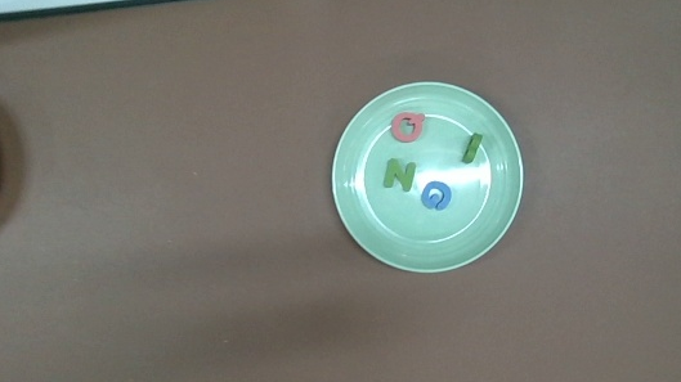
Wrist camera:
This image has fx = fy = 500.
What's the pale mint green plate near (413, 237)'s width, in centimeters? Approximately 20.0 cm
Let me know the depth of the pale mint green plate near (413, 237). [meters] Approximately 0.536 m
